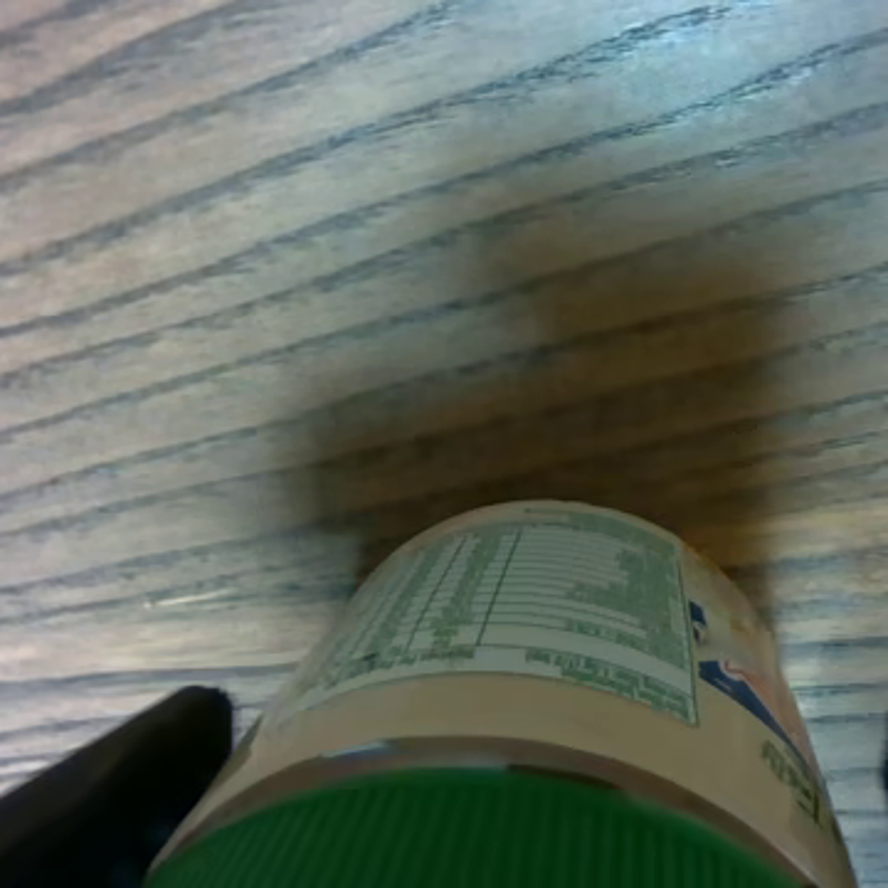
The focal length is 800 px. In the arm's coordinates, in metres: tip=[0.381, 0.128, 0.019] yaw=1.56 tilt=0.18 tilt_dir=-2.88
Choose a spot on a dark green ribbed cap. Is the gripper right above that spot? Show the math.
Dark green ribbed cap: pixel (405, 827)
Spot straight below the gripper: (573, 631)
Error right in the picture ≈ -0.009 m
Error up in the picture ≈ 0.017 m (measured parallel to the ground, though from here the point appears below the landing spot)
Picture right, in the arm's axes = (cos(yaw), sin(yaw)) = (cos(1.56), sin(1.56)) = (0.011, 1.000)
Picture up, in the arm's axes = (-sin(yaw), cos(yaw)) = (-1.000, 0.011)
Move = error right × picture right + error up × picture up = -0.009 × (0.011, 1.000) + 0.017 × (-1.000, 0.011) = (-0.017, -0.009) m
Goal = tip + move = (0.381, 0.128) + (-0.017, -0.009) = (0.364, 0.119) m
Length of the move = √((-0.017)² + (-0.009)²) = 0.019 m
Lined up (within 0.02 m)? 0.019 < 0.02, so yes
